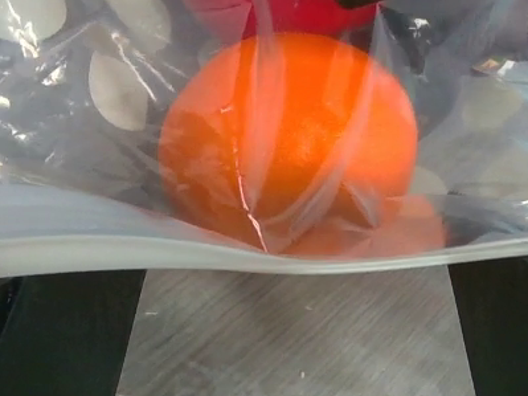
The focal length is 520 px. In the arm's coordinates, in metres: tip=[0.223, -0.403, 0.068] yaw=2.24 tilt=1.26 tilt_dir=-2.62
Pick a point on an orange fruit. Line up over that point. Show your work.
Orange fruit: pixel (291, 134)
Spot straight below the gripper: (296, 201)
Offset right in the image ≈ -0.009 m
Offset up in the image ≈ 0.012 m
Image right, in the arm's axes = (cos(yaw), sin(yaw)) = (cos(2.24), sin(2.24)) = (-0.620, 0.784)
Image up, in the arm's axes = (-sin(yaw), cos(yaw)) = (-0.784, -0.620)
Move = offset right × image right + offset up × image up = -0.009 × (-0.620, 0.784) + 0.012 × (-0.784, -0.620) = (-0.004, -0.014) m
Target = tip + move = (0.223, -0.403) + (-0.004, -0.014) = (0.219, -0.417) m
Distance to move = √((-0.004)² + (-0.014)²) = 0.015 m
Already lined up (within 0.02 m)? 0.015 < 0.02, so yes
